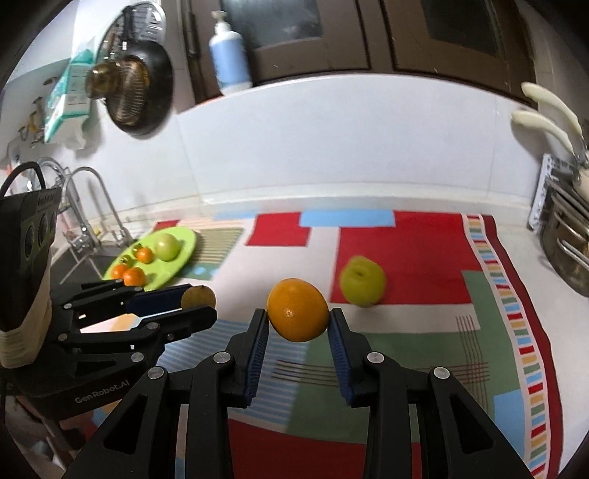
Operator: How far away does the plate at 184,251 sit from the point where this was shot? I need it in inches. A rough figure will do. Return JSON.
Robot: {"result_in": 14}
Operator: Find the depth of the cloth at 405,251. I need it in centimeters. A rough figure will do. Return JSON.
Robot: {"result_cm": 30}
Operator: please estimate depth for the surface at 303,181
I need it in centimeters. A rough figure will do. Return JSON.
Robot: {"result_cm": 40}
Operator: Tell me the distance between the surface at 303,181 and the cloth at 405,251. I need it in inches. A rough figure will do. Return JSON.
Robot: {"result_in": 8}
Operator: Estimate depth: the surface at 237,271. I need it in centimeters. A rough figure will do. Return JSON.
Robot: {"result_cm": 32}
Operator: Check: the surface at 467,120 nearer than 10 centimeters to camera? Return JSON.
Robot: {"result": false}
